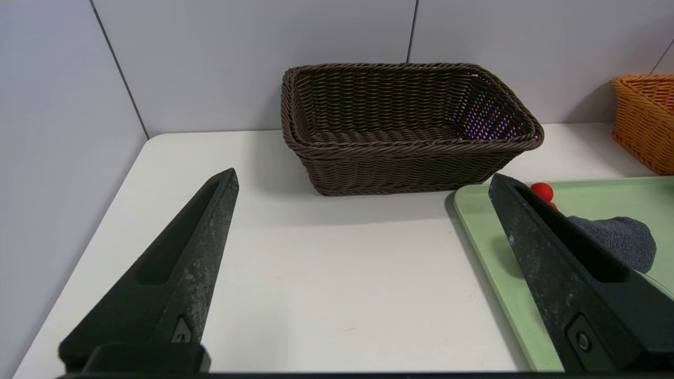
Operator: Guess how far the dark brown wicker basket at <411, 168> is from the lens. Give it in mm. Tell me briefly.
Robot: About 394 mm.
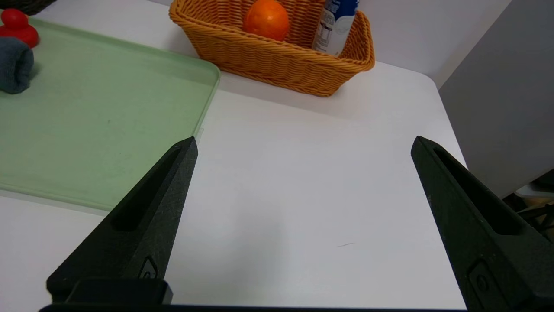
Operator: Guess how far point <276, 268> is from the lens. Give it in mm. Tell me briefly.
Robot: About 278 mm.
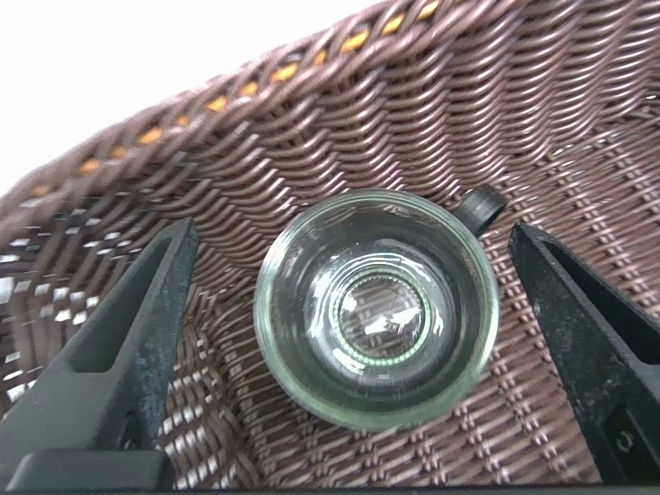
Operator: Guess how far the dark basket at <570, 111> is from the lens. Give it in mm. Tell me briefly.
Robot: About 177 mm.
